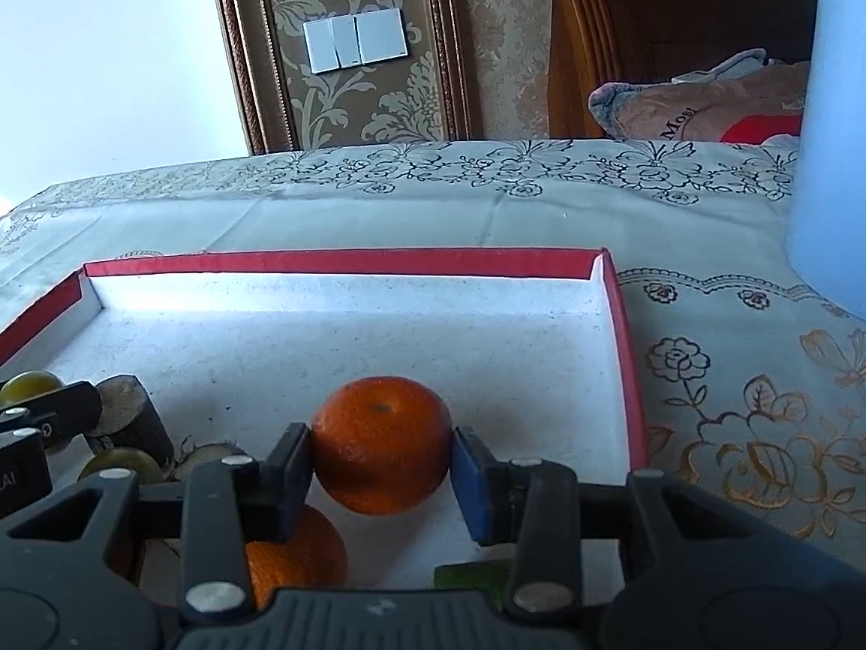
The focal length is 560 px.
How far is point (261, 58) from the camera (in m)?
0.82
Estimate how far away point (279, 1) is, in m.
0.80
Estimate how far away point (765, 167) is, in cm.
39.6
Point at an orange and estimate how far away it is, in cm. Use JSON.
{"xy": [381, 433], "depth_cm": 13.2}
